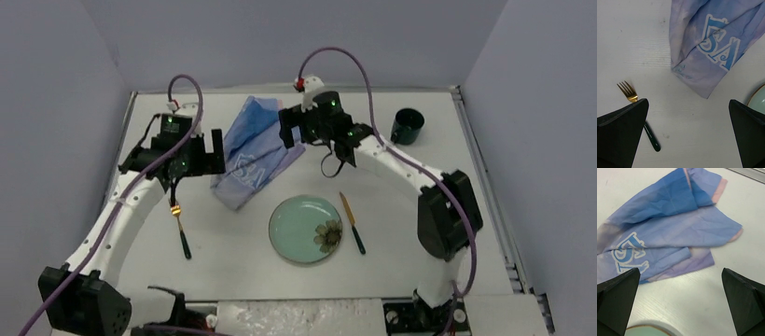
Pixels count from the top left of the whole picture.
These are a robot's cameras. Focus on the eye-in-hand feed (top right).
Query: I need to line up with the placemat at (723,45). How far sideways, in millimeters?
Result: right: 74 mm
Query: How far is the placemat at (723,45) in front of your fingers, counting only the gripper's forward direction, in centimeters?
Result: about 19.6 cm
